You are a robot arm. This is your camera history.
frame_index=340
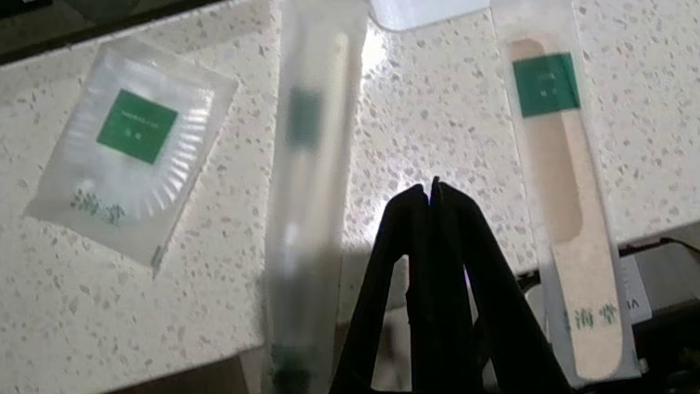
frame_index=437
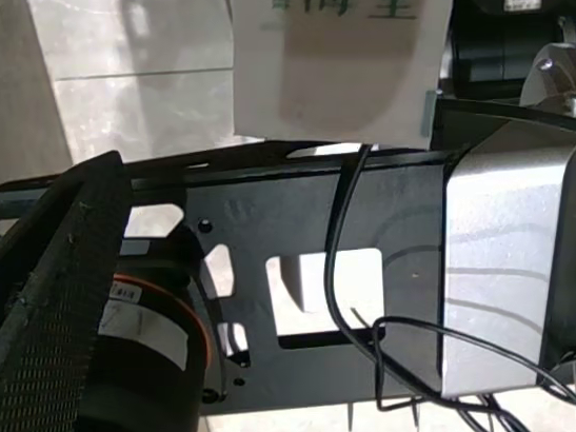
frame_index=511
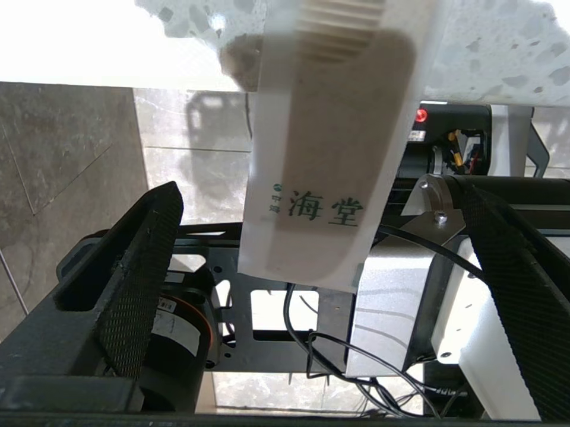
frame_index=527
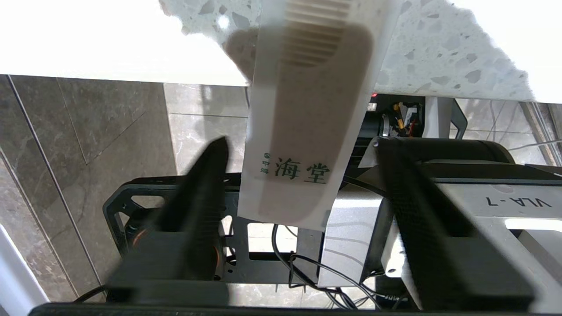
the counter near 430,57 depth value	9 centimetres
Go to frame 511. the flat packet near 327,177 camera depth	10 centimetres
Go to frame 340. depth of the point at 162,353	29 centimetres
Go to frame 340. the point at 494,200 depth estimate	29 centimetres
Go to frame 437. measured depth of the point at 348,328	34 centimetres
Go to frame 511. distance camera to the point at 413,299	30 centimetres
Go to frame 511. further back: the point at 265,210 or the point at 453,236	The point at 453,236
